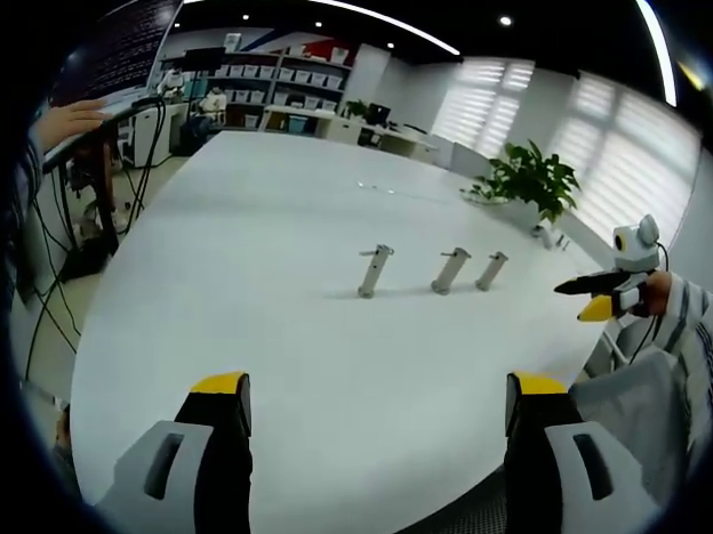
1. Distance of the plant at pixel (526, 180) from the lens in inches?
~28.5 inches.
2. Which is farther from the spot the photo was taken from, the spot at (303, 452) or the spot at (310, 419)?
The spot at (310, 419).
3. How far is the spot at (303, 452) from the plant at pixel (526, 180) in inches?
~40.3 inches.
